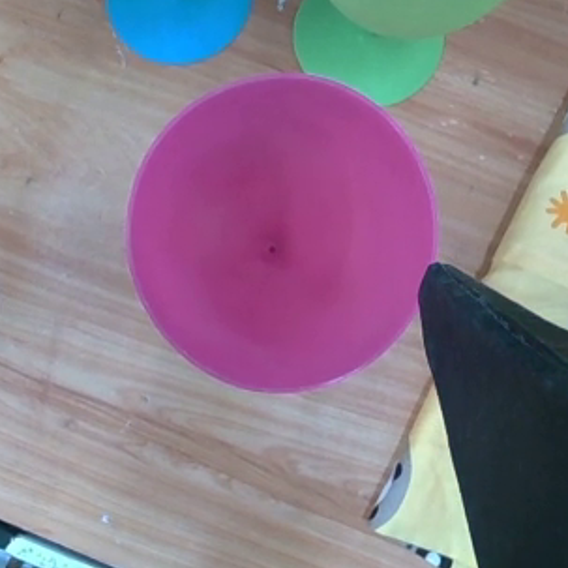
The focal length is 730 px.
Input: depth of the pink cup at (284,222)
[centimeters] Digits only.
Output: 28.8
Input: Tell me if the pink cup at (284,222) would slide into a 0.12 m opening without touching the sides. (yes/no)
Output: Yes
